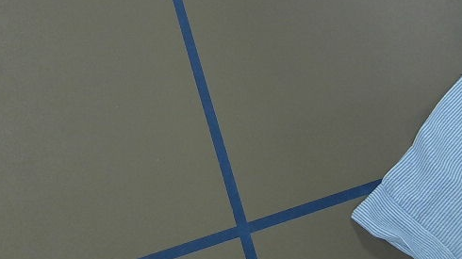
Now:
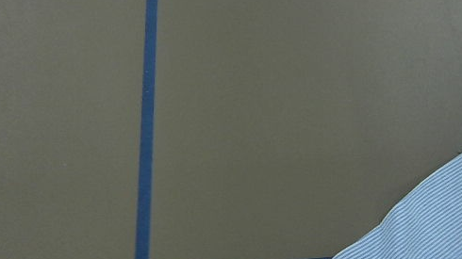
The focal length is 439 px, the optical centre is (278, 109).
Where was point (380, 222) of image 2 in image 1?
[412, 143]
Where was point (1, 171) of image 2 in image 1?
[112, 177]
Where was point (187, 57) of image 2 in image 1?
[226, 52]
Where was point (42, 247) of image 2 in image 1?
[163, 224]
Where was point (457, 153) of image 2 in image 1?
[460, 75]
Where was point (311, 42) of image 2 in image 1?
[321, 14]
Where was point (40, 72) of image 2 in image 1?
[114, 93]
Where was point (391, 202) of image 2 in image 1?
[417, 125]
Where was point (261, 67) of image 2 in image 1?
[287, 45]
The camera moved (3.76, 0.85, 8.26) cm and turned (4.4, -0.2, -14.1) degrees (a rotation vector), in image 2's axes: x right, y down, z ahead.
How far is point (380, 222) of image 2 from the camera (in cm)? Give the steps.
Same point in image 1: (412, 143)
Lens distortion: small
Corrected for the turn = (412, 143) rotated by (-4.4, 0.2, 14.1) degrees = (399, 209)
Parallax in x = 399 - 380 = 19 px
Pixels from centre = 399 - 278 = 121 px
Depth = (focal length * move right - pixels from centre * move ahead) / parallax = (439 * 3.76 - 121 * 8.26) / 19 = (1650.64 - 999.46) / 19 = 651.18 / 19 = 34.3 cm
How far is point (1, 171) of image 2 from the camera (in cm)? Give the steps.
Same point in image 1: (112, 177)
Lens distortion: small
Corrected for the turn = (112, 177) rotated by (-4.4, 0.2, 14.1) degrees = (96, 168)
Parallax in x = 96 - 1 = 95 px
Pixels from centre = 96 - 278 = -182 px
Depth = (focal length * move right - pixels from centre * move ahead) / parallax = (439 * 3.76 - (-182) * 8.26) / 95 = (1650.64 - (-1503.32)) / 95 = 3153.96 / 95 = 33.2 cm
